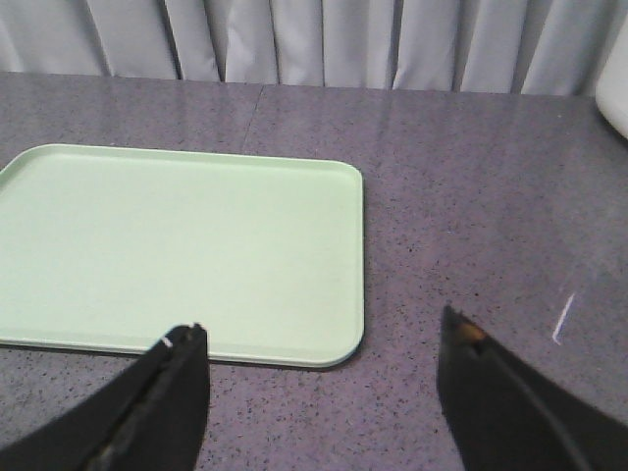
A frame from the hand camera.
For alignment with the light-green tray at (128, 244), the direction of travel is left.
The range from the camera to the light-green tray at (128, 244) is 43 centimeters.
